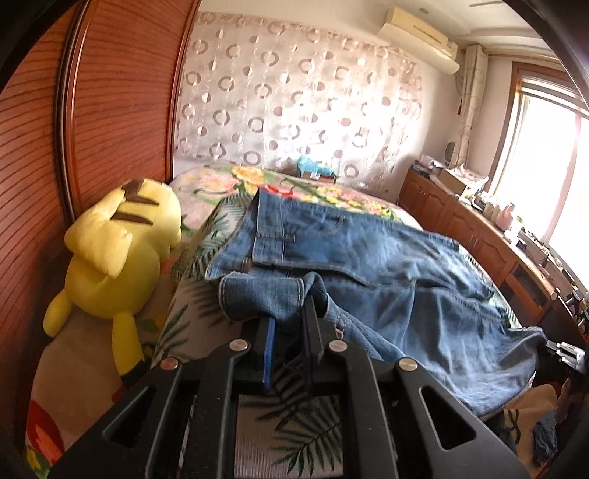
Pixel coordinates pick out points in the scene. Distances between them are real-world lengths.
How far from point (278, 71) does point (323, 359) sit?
2025 mm

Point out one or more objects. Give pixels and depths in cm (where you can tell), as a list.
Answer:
- wooden wardrobe [110, 92]
- low wooden cabinet [460, 221]: 134.2 cm
- leaf-print cover [287, 435]: 13.3 cm
- yellow plush toy [118, 258]: 29.9 cm

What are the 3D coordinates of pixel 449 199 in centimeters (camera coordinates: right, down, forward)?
(128.9, -38.7, 146.6)

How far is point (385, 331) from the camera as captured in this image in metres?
0.211

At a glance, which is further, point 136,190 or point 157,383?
point 136,190

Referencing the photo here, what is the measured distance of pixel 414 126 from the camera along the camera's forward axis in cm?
173.3

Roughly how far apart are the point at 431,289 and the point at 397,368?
9.58 inches

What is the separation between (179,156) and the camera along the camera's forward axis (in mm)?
1790

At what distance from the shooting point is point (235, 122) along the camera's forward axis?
1.686 m

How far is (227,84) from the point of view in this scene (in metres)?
1.473

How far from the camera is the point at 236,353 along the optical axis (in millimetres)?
74

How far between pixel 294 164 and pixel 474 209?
1604 mm

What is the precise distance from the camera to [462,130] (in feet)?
4.780

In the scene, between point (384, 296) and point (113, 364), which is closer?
point (384, 296)

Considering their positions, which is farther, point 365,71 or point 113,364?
point 365,71

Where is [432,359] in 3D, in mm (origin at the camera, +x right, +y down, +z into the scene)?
(165, 128, 201)

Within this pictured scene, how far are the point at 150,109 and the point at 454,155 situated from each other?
236.6cm

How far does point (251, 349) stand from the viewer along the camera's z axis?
7.9 cm
